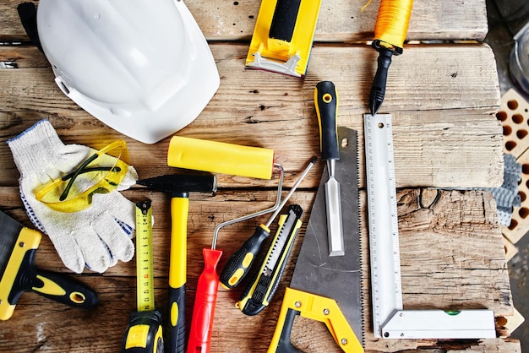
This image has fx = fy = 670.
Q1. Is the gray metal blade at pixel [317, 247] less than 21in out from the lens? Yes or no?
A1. no

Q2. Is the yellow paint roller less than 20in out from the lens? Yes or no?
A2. no

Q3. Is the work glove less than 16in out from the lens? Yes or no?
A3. no

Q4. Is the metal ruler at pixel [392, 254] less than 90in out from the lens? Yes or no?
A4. yes

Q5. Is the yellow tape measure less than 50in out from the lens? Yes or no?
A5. yes

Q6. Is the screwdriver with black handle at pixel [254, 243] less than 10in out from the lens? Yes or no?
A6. no

